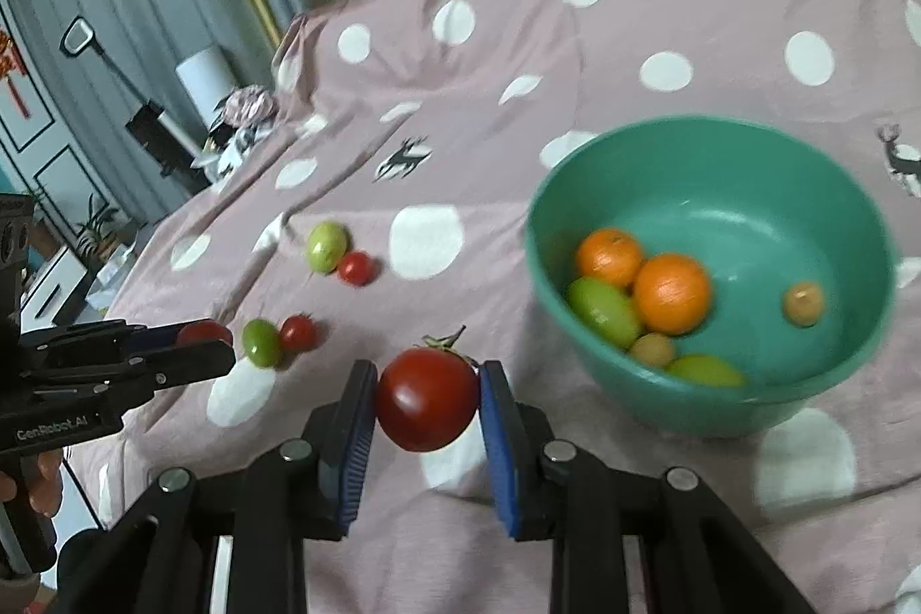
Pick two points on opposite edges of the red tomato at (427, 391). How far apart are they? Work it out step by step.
True size ≈ 3.0 cm
Edges: (412, 347), (446, 447)
Size in pixels = √((446 - 412)² + (447 - 347)²) = 106 px
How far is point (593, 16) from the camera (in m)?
0.45
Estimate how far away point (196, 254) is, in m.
0.50
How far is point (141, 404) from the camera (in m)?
0.13
